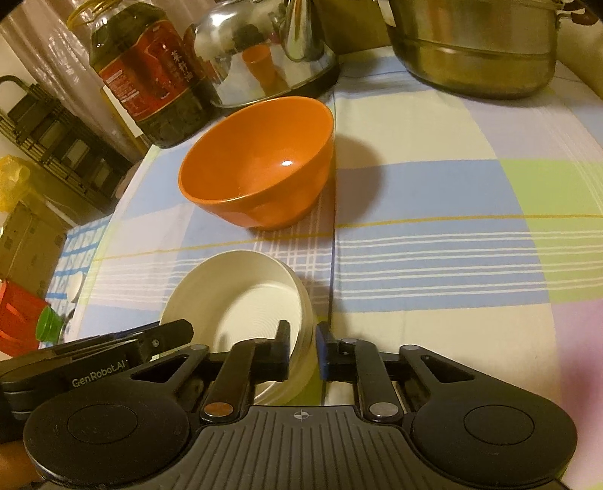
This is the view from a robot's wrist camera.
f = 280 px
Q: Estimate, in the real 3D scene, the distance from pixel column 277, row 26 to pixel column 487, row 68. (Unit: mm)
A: Roughly 259 millimeters in a straight line.
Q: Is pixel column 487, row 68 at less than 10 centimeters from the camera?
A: No
